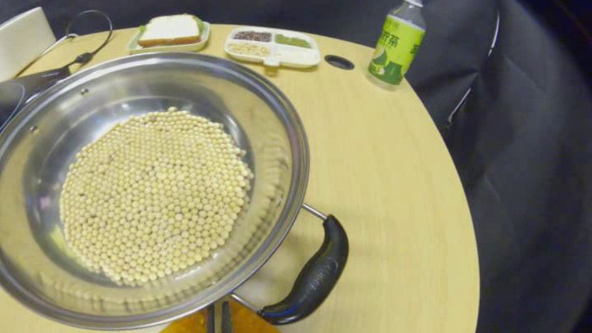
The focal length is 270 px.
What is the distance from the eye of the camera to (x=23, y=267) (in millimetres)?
89

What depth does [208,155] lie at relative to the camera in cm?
21.1

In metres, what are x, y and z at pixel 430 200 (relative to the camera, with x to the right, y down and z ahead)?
(0.166, 0.038, 0.289)

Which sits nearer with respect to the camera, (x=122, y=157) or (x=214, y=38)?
(x=122, y=157)

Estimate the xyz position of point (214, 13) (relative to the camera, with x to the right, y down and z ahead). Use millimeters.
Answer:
(-173, -480, 581)

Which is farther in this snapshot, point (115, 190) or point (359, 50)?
point (359, 50)

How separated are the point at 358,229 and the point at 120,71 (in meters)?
0.283

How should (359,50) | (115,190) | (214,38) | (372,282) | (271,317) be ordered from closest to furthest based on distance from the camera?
(271,317) < (115,190) < (372,282) < (214,38) < (359,50)

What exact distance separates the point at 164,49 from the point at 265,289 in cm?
44.1

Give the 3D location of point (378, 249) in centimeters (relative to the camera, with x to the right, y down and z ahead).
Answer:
(8.3, 8.3, 23.1)

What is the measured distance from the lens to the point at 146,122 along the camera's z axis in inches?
8.54

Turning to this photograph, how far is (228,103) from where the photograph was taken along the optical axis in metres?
0.220

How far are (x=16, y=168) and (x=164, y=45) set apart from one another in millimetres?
348

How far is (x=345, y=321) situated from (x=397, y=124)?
303mm

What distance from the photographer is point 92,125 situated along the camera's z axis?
19.7 centimetres

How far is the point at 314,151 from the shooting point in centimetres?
29.8

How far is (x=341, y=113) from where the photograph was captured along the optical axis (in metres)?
0.357

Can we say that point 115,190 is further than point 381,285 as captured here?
No

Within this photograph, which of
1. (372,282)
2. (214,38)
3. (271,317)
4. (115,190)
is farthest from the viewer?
(214,38)

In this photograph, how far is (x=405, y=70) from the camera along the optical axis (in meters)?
0.398

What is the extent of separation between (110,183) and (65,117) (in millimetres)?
98

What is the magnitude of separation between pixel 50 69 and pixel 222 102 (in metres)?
0.478

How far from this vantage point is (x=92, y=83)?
7.31 inches
